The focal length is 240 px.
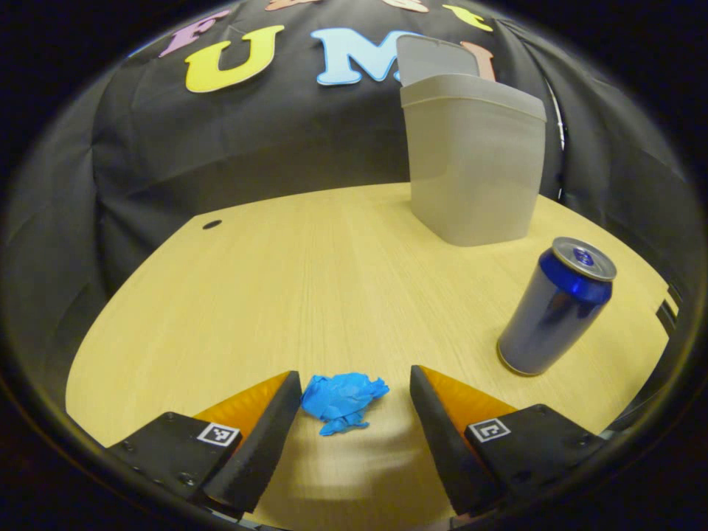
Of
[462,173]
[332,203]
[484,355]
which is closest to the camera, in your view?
[484,355]

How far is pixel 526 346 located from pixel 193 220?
89.1 centimetres

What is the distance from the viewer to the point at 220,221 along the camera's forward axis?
0.590 m

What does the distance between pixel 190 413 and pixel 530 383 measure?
0.311 meters

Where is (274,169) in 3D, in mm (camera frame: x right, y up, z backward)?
(-248, 346, -657)

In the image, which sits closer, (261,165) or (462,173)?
(462,173)

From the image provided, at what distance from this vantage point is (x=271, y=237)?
17.62 inches

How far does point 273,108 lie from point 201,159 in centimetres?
29.6

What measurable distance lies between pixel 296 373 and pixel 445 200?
32.7 centimetres

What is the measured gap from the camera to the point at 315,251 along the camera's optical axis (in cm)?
38.0

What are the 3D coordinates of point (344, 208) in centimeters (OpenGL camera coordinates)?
(-2.2, 15.7, -55.3)

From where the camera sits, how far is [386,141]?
0.638m

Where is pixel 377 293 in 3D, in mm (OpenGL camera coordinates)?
(27, -37, -274)

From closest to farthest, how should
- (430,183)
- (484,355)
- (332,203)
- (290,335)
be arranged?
(484,355)
(290,335)
(430,183)
(332,203)

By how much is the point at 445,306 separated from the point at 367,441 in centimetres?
17.5

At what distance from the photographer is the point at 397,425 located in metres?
0.133

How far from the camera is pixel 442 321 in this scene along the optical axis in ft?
0.735

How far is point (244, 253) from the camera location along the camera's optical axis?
15.65 inches

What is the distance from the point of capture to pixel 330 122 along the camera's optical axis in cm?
58.3

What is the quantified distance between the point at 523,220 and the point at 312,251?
0.377m

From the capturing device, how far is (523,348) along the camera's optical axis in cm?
14.0

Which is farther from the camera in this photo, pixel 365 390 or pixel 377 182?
pixel 377 182

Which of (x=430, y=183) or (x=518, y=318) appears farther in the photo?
(x=430, y=183)
